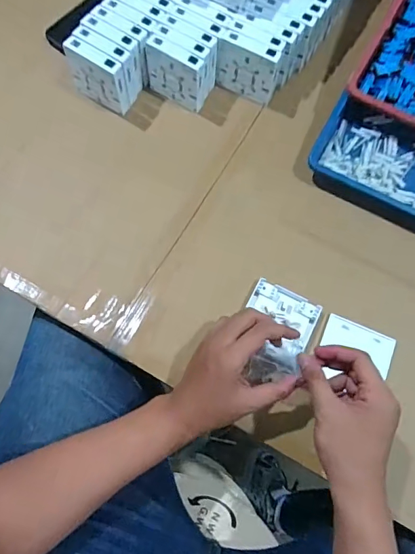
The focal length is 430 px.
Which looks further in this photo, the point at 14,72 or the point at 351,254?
the point at 14,72

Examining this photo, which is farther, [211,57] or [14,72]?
[14,72]

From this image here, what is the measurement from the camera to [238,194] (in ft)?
2.035

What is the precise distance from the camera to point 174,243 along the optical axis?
1.917ft

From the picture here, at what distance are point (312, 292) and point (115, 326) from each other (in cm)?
28.5

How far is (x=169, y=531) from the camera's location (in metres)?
0.436

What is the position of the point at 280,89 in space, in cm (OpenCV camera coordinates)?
(11.3, -29.0, 66.7)

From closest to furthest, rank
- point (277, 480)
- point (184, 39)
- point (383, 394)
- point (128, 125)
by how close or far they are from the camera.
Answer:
point (383, 394) < point (184, 39) < point (128, 125) < point (277, 480)

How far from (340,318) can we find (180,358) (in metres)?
0.208

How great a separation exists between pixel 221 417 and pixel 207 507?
180 millimetres

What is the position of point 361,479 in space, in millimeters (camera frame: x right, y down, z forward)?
(134, 176, 375)

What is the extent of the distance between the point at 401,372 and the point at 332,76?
1.516ft

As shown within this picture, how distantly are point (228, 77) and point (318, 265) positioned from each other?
1.023ft

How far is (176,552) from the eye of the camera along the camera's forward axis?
41.8cm

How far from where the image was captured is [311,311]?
0.539m

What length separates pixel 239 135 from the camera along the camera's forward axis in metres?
0.639

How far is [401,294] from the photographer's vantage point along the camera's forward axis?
0.572 meters

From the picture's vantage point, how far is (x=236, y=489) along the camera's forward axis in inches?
32.63

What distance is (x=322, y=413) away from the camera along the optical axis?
0.401 metres

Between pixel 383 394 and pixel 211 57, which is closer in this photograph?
pixel 383 394

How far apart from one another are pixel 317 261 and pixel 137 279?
257 mm

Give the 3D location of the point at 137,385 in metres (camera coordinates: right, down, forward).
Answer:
(-0.091, 0.142, 0.561)

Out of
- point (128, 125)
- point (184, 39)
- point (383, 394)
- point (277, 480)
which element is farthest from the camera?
point (277, 480)
